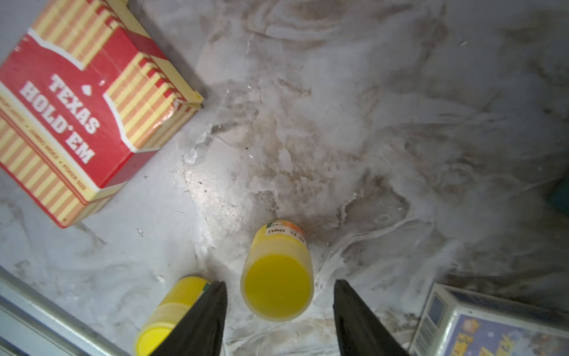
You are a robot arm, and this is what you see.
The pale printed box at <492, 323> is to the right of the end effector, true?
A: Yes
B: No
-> A
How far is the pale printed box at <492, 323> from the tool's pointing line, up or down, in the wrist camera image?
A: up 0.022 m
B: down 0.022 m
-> B
